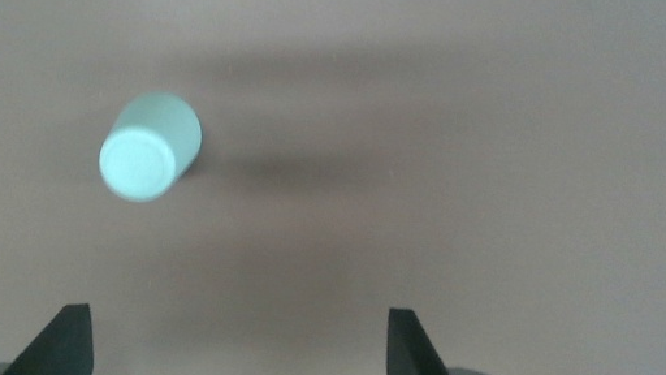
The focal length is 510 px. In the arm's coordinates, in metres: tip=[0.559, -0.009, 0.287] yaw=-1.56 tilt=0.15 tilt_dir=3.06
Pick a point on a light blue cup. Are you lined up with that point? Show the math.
Light blue cup: at (151, 146)
Going straight down, the gripper lands at: (266, 120)
Error right in the picture ≈ -0.080 m
Error up in the picture ≈ 0.000 m
Picture right, in the arm's axes = (cos(yaw), sin(yaw)) = (cos(-1.56), sin(-1.56)) = (0.011, -1.000)
Picture up, in the arm's axes = (-sin(yaw), cos(yaw)) = (1.000, 0.011)
Move = error right × picture right + error up × picture up = -0.080 × (0.011, -1.000) + 0.000 × (1.000, 0.011) = (-0.001, 0.080) m
Target = tip + move = (0.559, -0.009) + (-0.001, 0.080) = (0.558, 0.071) m
Length of the move = √((-0.001)² + 0.080²) = 0.080 m
Lined up (within 0.02 m)? 0.080 ≥ 0.02, so no
